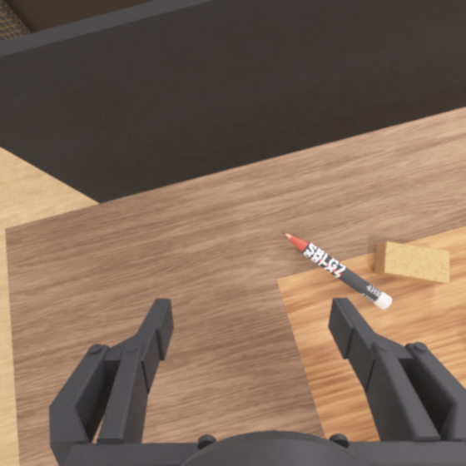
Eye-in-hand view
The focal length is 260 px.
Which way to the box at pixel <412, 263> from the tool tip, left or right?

Right

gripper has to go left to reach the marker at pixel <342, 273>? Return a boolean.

False

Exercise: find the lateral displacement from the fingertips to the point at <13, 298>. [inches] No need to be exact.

Left 11 in

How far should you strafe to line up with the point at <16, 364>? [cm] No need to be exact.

Left 27 cm

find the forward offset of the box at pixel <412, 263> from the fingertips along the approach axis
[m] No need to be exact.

0.14 m

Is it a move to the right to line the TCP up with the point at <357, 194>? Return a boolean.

True

